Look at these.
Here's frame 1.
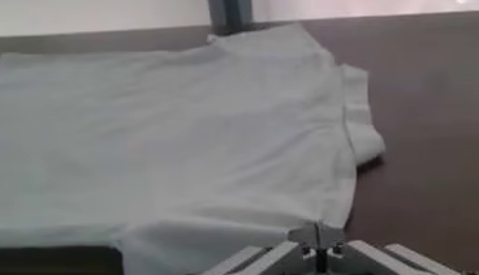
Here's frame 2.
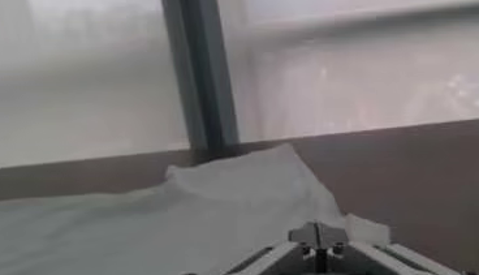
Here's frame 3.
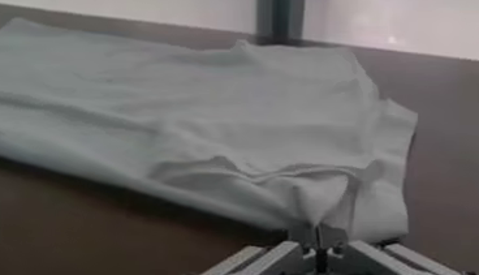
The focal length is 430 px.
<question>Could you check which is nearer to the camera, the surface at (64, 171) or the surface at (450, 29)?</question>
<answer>The surface at (64, 171)</answer>
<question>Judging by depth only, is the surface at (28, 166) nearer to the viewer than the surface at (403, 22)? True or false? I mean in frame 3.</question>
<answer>True</answer>
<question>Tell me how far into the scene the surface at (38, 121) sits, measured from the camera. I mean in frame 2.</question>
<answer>89.8 centimeters</answer>
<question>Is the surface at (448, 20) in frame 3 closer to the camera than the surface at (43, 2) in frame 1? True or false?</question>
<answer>True</answer>
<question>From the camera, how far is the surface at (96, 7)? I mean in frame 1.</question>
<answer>102.0 centimeters</answer>
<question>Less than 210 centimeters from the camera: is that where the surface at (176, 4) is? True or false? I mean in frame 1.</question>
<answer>True</answer>
